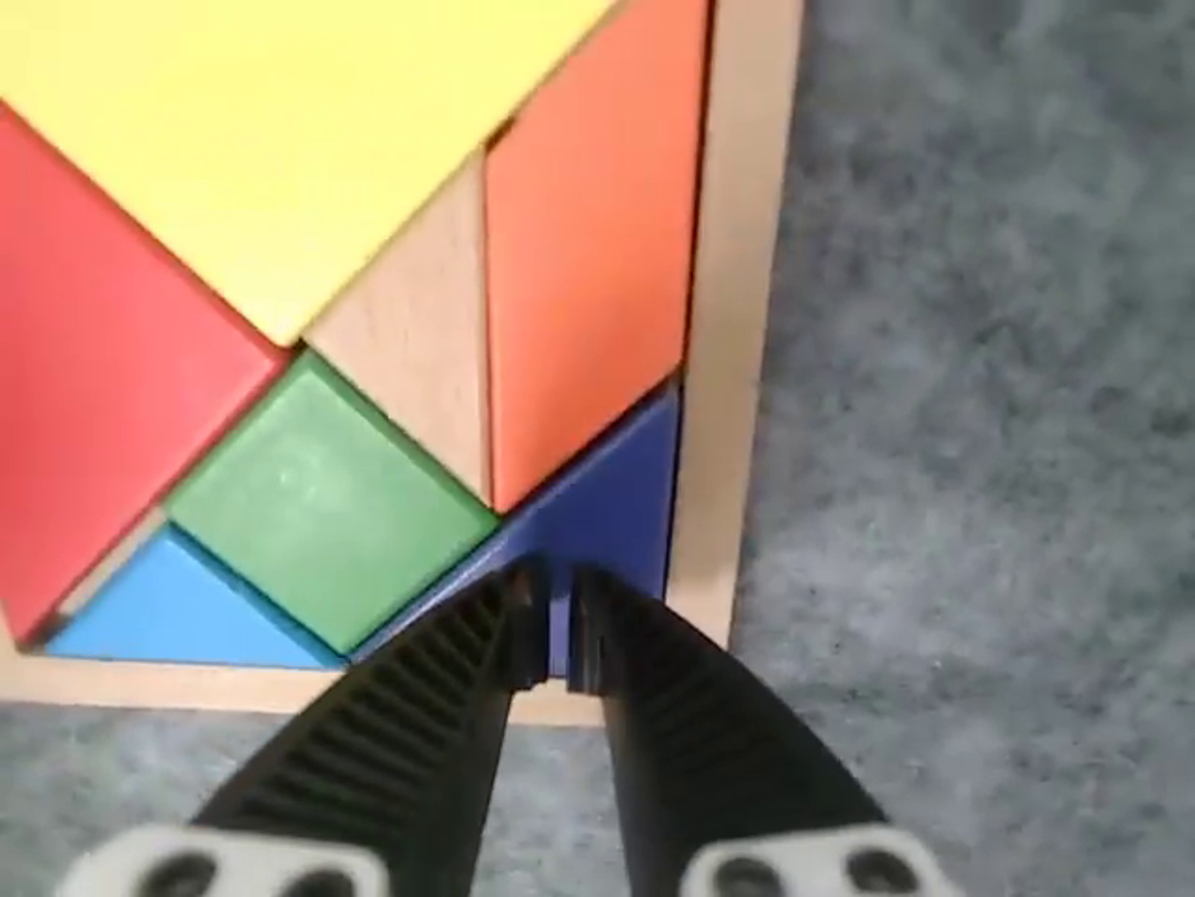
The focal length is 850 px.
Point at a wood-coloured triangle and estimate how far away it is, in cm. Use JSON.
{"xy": [421, 346], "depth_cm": 11.2}
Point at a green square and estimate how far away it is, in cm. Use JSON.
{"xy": [327, 496], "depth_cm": 12.0}
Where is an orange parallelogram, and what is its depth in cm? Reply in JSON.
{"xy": [589, 242], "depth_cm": 10.6}
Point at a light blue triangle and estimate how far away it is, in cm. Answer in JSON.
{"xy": [178, 608], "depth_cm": 13.3}
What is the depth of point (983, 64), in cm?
10.4
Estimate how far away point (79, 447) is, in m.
0.121
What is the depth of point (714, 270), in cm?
10.7
